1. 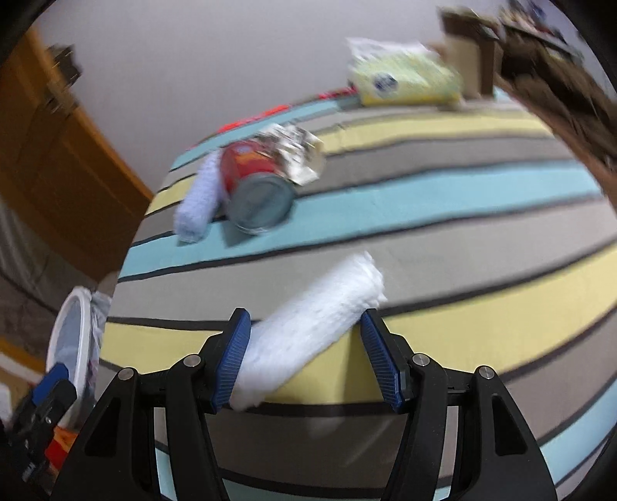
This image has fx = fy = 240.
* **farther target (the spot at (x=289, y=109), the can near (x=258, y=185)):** the spot at (x=289, y=109)
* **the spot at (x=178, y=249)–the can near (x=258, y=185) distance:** 0.114 metres
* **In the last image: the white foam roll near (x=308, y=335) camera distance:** 0.109 metres
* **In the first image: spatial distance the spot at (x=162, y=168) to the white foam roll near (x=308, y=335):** 1.380 metres
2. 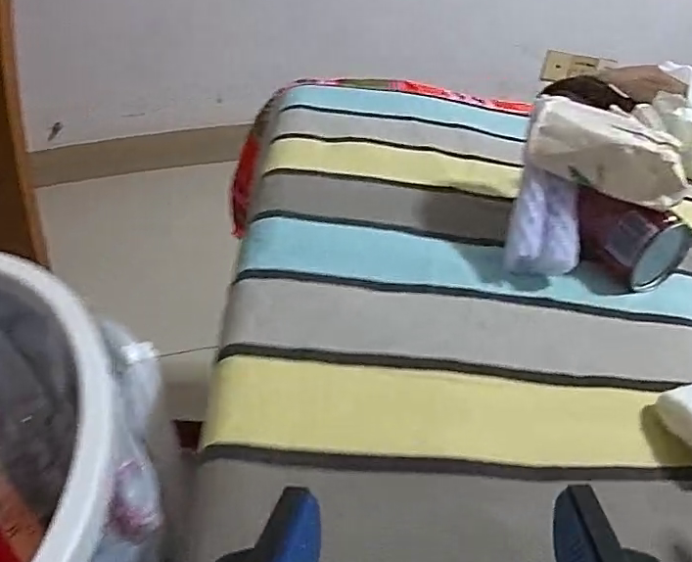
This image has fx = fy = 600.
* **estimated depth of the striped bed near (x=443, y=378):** 0.252 metres
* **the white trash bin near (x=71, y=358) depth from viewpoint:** 0.234 metres
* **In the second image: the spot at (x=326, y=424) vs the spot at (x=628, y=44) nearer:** the spot at (x=326, y=424)
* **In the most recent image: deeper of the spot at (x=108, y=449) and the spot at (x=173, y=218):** the spot at (x=173, y=218)
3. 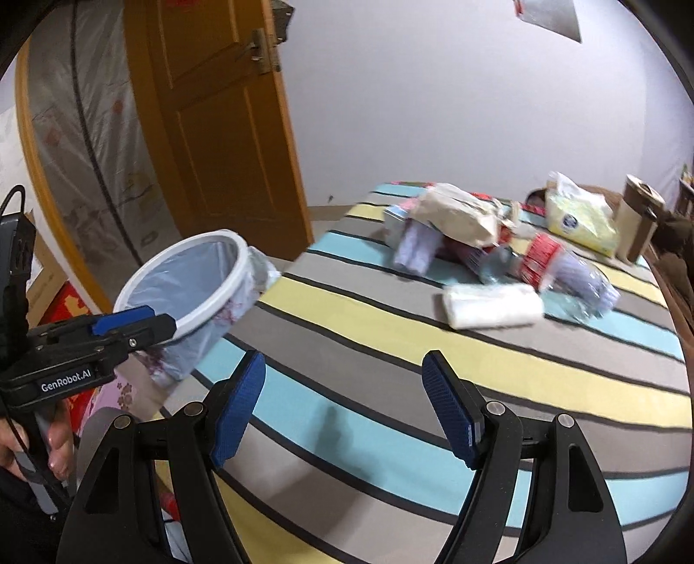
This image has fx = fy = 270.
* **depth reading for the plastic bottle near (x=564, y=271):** 0.233 metres
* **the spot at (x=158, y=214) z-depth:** 1.300 metres
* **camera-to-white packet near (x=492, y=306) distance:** 0.211 metres
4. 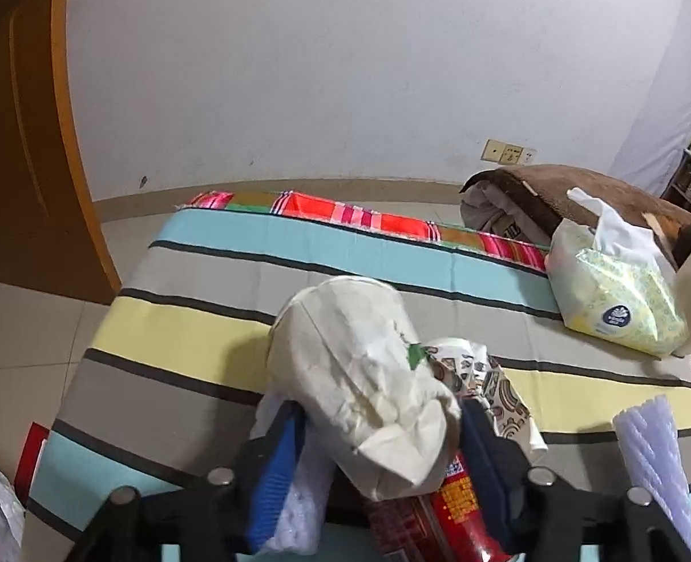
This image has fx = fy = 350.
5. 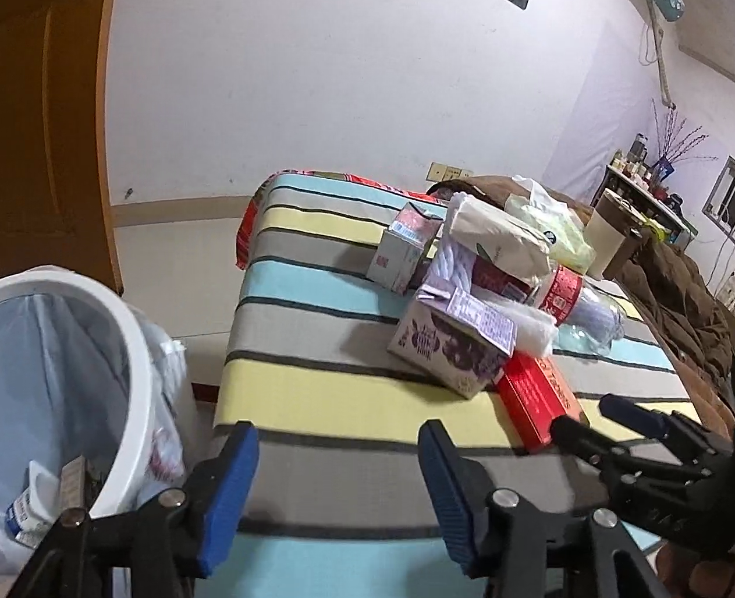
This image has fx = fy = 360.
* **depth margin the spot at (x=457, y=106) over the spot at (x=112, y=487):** 1.210 metres
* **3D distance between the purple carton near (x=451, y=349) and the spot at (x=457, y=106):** 1.431 metres
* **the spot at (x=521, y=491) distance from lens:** 0.182 metres
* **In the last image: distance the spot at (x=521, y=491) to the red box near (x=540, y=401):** 0.067 metres
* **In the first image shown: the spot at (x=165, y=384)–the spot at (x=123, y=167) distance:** 0.876 metres
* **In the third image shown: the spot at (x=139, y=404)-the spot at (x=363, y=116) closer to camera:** the spot at (x=139, y=404)
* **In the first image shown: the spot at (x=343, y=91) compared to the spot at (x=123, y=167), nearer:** the spot at (x=343, y=91)
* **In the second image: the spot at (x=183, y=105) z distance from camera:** 1.276 metres
